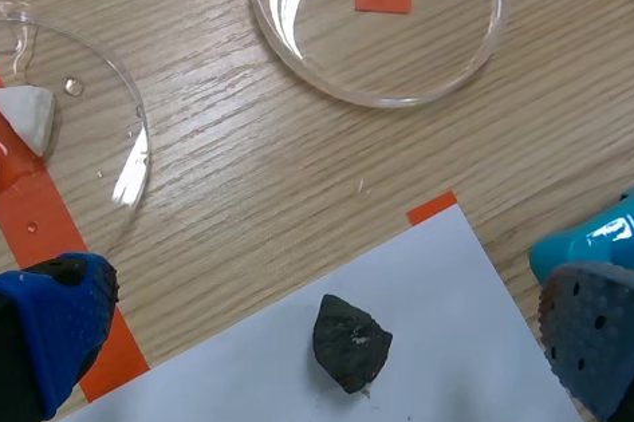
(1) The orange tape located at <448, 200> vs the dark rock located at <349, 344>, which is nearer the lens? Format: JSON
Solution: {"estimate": "dark rock"}
